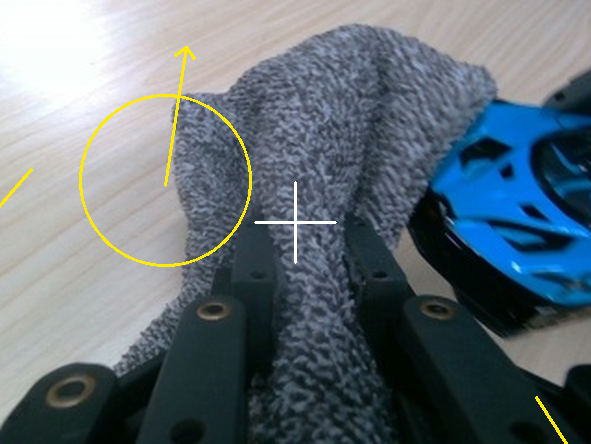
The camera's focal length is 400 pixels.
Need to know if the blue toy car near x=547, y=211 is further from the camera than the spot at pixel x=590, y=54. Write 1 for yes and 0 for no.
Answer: 0
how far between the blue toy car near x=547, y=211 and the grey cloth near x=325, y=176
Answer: Roughly 6.3 cm in a straight line.
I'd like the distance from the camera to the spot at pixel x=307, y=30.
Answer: Close to 27.0 cm.
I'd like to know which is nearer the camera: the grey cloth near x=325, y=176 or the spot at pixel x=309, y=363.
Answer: The spot at pixel x=309, y=363 is closest.
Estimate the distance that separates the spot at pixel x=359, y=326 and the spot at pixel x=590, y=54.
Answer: Roughly 36.8 cm in a straight line.
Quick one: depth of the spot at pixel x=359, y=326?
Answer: Depth: 7.9 cm.
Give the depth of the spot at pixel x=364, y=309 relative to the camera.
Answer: Depth: 7.8 cm.
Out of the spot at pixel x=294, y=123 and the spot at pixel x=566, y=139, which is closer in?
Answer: It's the spot at pixel x=294, y=123.
